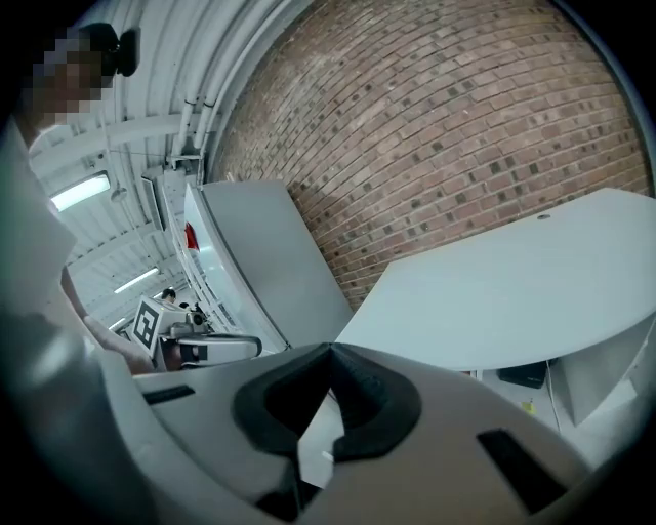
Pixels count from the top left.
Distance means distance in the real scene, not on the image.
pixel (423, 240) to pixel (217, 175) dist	237.6 cm
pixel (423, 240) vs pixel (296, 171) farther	pixel (296, 171)
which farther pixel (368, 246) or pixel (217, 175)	pixel (217, 175)
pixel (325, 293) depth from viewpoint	104.7 cm
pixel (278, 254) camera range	85.8 cm
